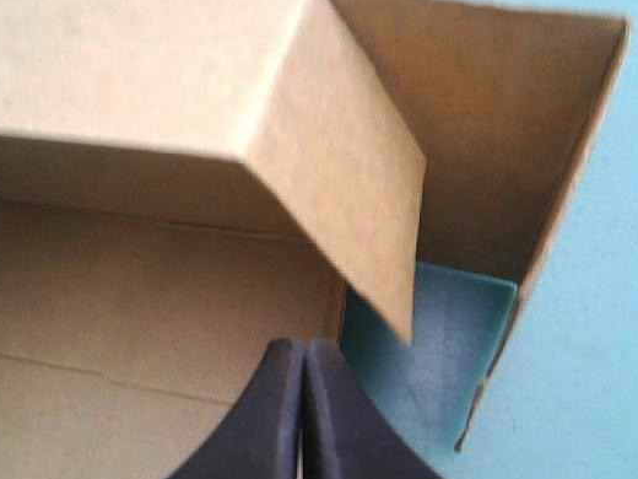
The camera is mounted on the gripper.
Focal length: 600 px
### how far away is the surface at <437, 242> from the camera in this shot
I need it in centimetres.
Approximately 32.3 centimetres.

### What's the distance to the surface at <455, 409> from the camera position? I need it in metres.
Approximately 0.326 metres.

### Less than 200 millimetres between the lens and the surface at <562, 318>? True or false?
False.

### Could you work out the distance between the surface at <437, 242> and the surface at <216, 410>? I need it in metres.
0.142 metres

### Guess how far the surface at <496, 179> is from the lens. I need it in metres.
It's about 0.250 metres away.

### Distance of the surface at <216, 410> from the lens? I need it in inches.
The depth is 10.4 inches.

